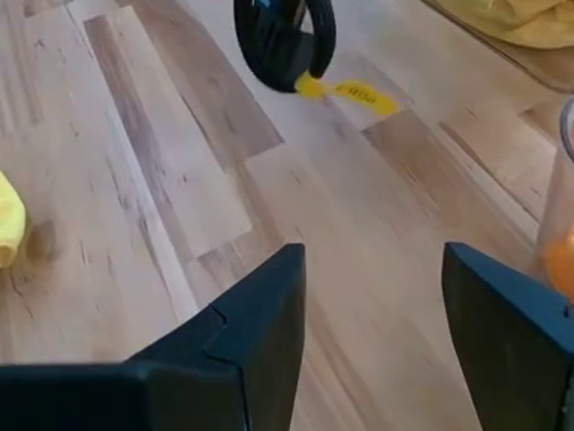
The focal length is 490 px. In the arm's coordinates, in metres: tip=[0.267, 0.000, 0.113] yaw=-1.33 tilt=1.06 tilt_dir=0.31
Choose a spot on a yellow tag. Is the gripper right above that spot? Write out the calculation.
Yellow tag: at (356, 93)
Spot straight below the gripper: (395, 416)
Gap right in the picture: about -0.012 m
Gap up in the picture: about 0.205 m
Picture right, in the arm's axes = (cos(yaw), sin(yaw)) = (cos(-1.33), sin(-1.33)) = (0.238, -0.971)
Picture up, in the arm's axes = (-sin(yaw), cos(yaw)) = (0.971, 0.238)
Move = gap right * picture right + gap up * picture up = -0.012 * (0.238, -0.971) + 0.205 * (0.971, 0.238) = (0.196, 0.060) m
Target = tip + move = (0.267, 0.000) + (0.196, 0.060) = (0.463, 0.060) m
Length of the move = sqrt(0.196^2 + 0.060^2) = 0.205 m
Lined up (within 0.02 m)? 0.205 >= 0.02, so no
